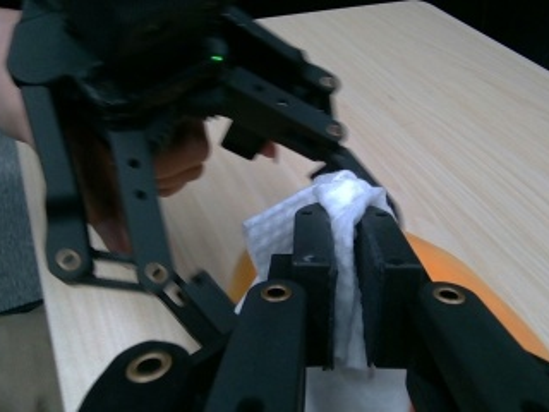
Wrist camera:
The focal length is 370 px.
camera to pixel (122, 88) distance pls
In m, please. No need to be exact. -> 0.12 metres
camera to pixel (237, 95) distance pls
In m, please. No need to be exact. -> 0.13 metres
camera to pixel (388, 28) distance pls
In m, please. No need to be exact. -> 0.52 metres
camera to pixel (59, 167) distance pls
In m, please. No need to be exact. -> 0.11 metres
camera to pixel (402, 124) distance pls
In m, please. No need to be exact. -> 0.37 metres
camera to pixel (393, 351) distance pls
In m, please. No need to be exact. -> 0.07 metres
